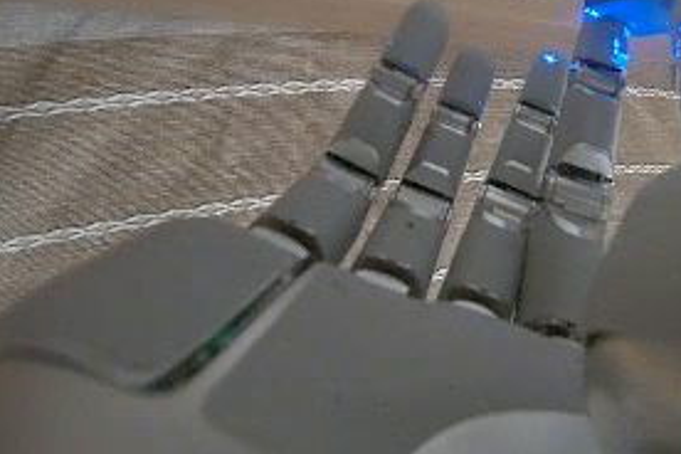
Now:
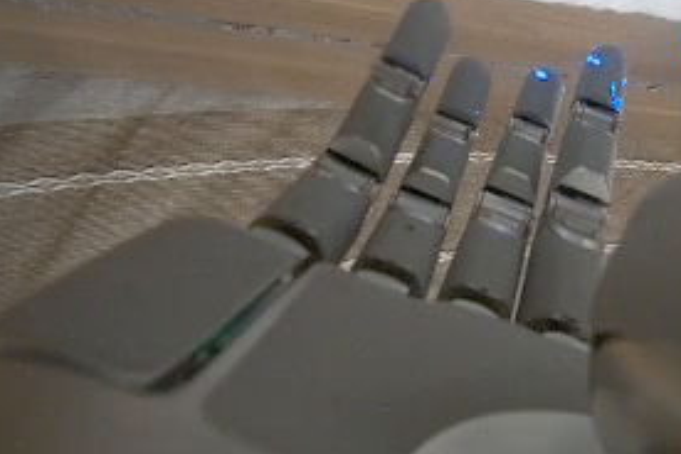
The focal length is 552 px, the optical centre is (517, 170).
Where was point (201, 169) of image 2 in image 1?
[131, 99]
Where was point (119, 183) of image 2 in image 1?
[42, 116]
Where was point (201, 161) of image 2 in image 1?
[130, 92]
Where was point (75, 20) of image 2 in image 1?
out of view
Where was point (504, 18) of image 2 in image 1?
out of view
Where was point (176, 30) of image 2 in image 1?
out of view
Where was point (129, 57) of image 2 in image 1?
out of view
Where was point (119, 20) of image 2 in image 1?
out of view
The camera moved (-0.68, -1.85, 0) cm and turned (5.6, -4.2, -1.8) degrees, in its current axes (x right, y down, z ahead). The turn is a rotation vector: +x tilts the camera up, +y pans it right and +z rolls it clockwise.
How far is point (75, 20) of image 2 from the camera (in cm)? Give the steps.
In image 1: out of view, so can't triangulate
Estimated depth ~ 32.3 cm
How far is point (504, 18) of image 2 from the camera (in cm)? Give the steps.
In image 1: out of view, so can't triangulate
Estimated depth ~ 29.2 cm
